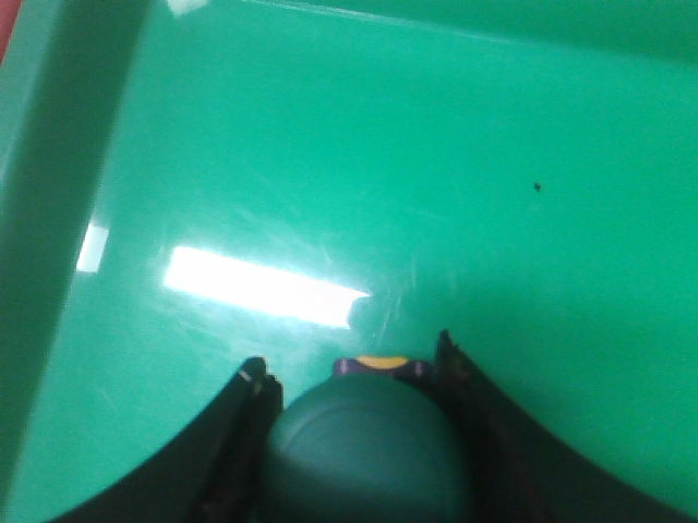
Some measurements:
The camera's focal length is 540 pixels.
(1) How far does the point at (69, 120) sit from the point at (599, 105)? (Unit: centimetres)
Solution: 17.1 centimetres.
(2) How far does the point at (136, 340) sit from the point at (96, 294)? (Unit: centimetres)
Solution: 2.1 centimetres.
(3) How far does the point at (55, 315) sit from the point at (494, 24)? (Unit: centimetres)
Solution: 17.0 centimetres.
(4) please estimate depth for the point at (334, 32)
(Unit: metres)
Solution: 0.187 metres.
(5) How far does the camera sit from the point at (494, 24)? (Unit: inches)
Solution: 6.8 inches.
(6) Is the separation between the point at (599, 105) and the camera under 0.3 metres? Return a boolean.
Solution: True
